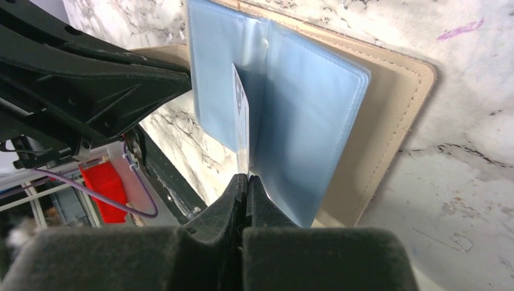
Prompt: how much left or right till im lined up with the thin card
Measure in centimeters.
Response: left 0.4 cm

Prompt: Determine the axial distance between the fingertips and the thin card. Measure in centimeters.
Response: 2.9 cm

